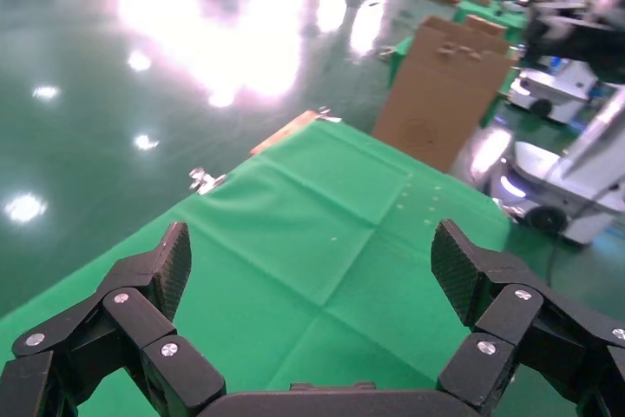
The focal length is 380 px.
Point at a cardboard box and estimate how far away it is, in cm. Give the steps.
Position in the image: (455, 67)
Opposite edges: (401, 66), (486, 108)
Apparent size = sqrt((486 - 401)^2 + (108 - 66)^2) = 95 px
True size: about 41.4 cm
Depth = focal length * true size / apparent size = 380 * 41.4 / 95 = 165.6 cm
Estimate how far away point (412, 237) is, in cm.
84.3
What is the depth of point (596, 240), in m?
2.309
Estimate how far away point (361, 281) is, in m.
0.710
